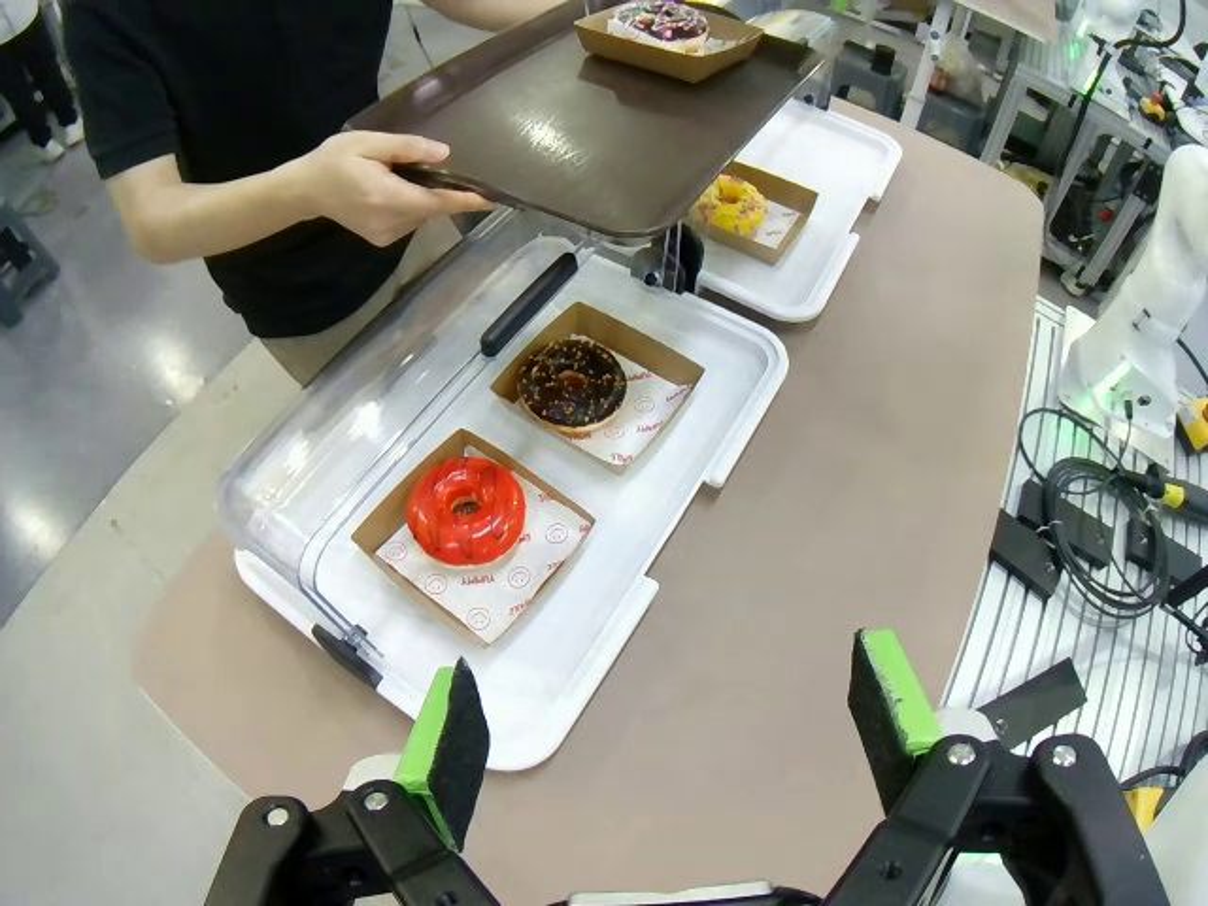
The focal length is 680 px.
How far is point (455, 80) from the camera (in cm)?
53.2
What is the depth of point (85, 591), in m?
1.369
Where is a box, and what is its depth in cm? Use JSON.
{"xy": [689, 67], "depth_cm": 52.4}
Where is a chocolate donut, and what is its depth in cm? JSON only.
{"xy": [572, 385], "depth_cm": 58.4}
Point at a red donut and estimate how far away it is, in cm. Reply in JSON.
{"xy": [467, 501], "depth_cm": 51.7}
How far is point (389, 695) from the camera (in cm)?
44.5
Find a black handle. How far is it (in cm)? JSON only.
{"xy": [559, 272], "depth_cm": 41.7}
